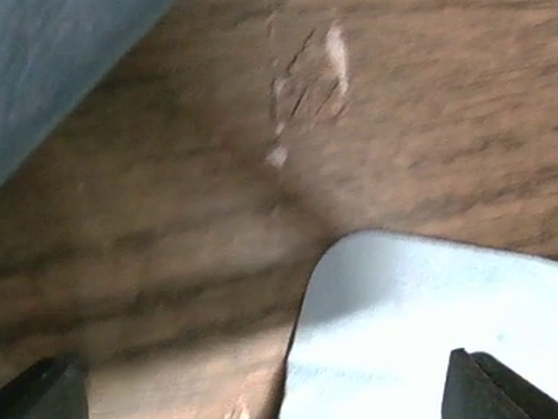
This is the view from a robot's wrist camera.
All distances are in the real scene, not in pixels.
[request] What's the as-the-crow-flies distance from the point at (391,245) to the point at (203,408)?
[reply] 4.3 centimetres
[request] Could you figure out which of the point at (408,418) and the point at (365,101) is farther away?
[reply] the point at (408,418)
[request] please estimate depth for the point at (177,335)
[reply] 10.3 centimetres
[request] Quick one: depth of the point at (419,29)?
[reply] 10.1 centimetres
[request] Are the camera and the point at (391,245) less than 20 centimetres apart?
[reply] yes
